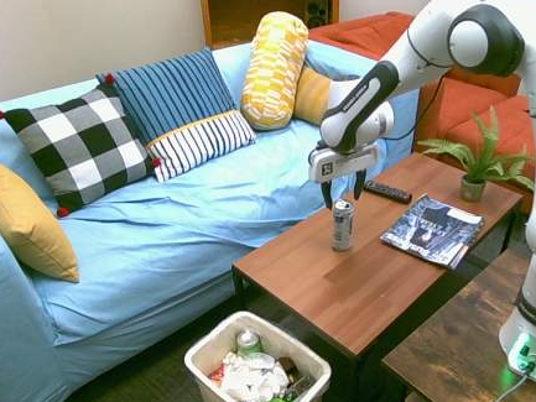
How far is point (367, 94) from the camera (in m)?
0.958
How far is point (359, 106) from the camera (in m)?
0.980
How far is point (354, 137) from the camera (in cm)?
104.4
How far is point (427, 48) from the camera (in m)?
0.865
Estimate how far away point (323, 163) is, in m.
1.206
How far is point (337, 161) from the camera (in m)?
1.229
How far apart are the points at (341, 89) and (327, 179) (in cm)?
23.3
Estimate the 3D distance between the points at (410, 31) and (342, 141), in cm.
26.2
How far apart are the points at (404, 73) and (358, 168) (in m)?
0.399
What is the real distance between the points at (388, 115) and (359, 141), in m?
0.094
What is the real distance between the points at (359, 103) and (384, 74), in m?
0.083
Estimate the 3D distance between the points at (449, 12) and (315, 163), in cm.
49.8
